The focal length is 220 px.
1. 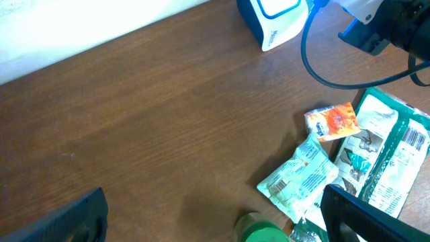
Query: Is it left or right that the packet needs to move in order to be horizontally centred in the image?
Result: left
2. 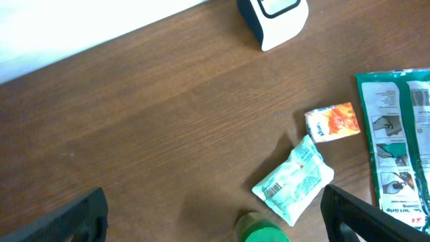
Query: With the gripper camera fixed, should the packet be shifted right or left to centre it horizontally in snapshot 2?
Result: left
